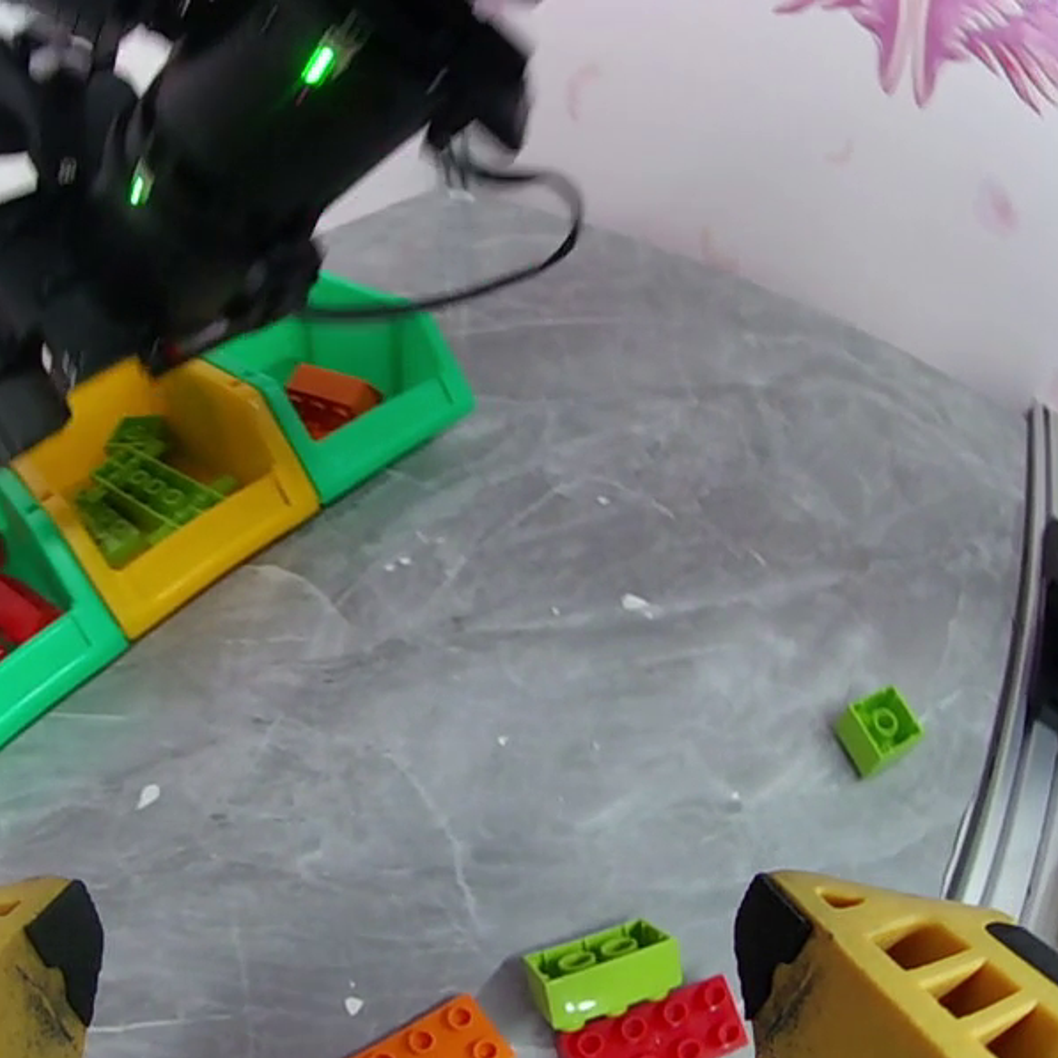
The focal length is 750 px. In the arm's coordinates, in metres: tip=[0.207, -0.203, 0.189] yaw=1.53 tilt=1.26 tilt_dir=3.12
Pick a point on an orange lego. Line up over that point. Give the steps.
Orange lego: pixel (454, 1041)
Where the gripper would land: (442, 1056)
Gap right in the picture ≈ 0.004 m
Gap up in the picture ≈ 0.006 m
Picture right, in the arm's axes = (cos(yaw), sin(yaw)) = (cos(1.53), sin(1.53)) = (0.041, 0.999)
Picture up, in the arm's axes = (-sin(yaw), cos(yaw)) = (-0.999, 0.041)
Move = gap right · picture right + gap up · picture up = 0.004 · (0.041, 0.999) + 0.006 · (-0.999, 0.041) = (-0.006, 0.004) m
Target = tip + move = (0.207, -0.203) + (-0.006, 0.004) = (0.201, -0.199) m
Length of the move = √((-0.006)² + 0.004²) = 0.007 m
Already lined up (within 0.02 m)? 0.007 < 0.02, so yes
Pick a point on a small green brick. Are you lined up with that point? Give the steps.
Small green brick: pixel (878, 727)
Where the gripper would land: (442, 1056)
Gap right in the picture ≈ 0.199 m
Gap up in the picture ≈ 0.115 m
Picture right, in the arm's axes = (cos(yaw), sin(yaw)) = (cos(1.53), sin(1.53)) = (0.041, 0.999)
Picture up, in the arm's axes = (-sin(yaw), cos(yaw)) = (-0.999, 0.041)
Move = gap right · picture right + gap up · picture up = 0.199 · (0.041, 0.999) + 0.115 · (-0.999, 0.041) = (-0.107, 0.204) m
Target = tip + move = (0.207, -0.203) + (-0.107, 0.204) = (0.100, 0.001) m
Length of the move = √((-0.107)² + 0.204²) = 0.230 m
Lined up (within 0.02 m)? 0.230 ≥ 0.02, so no
